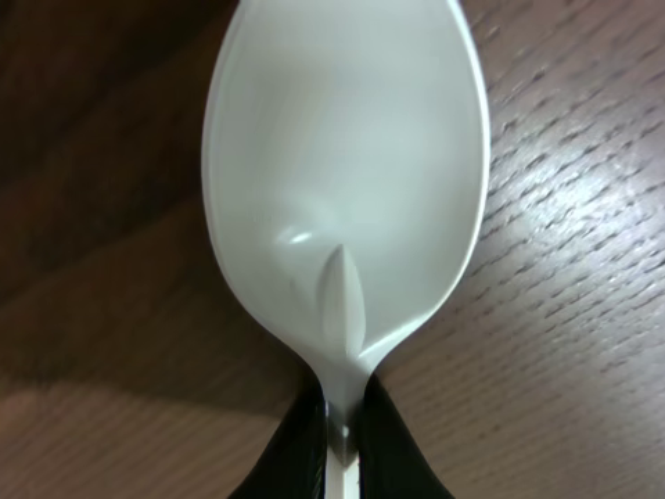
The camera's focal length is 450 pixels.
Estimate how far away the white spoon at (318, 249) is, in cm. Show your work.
Physical size ≈ 4.3 cm
Edges: (214, 249), (473, 249)
Size in pixels = 473 - 214 = 259 px
Distance from the camera = focal length * physical size / size in pixels = 450 * 4.3 / 259 = 7.5 cm
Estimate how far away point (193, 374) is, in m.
0.09
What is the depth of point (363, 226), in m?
0.07
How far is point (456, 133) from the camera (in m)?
0.07
